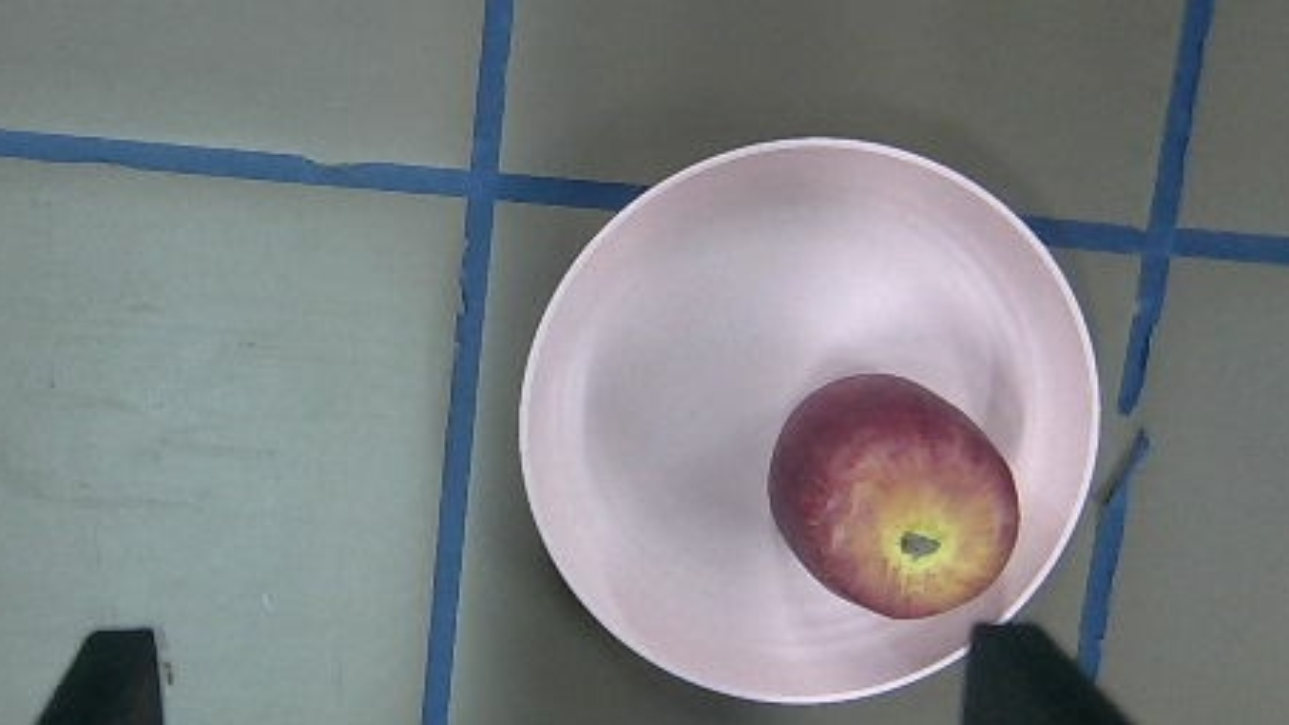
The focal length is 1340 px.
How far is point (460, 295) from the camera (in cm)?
47.7
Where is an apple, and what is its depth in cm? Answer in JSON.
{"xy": [891, 492], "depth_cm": 41.2}
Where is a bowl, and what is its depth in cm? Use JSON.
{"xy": [797, 264], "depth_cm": 46.9}
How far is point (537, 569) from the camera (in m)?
0.49
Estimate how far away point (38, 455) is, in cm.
48.9
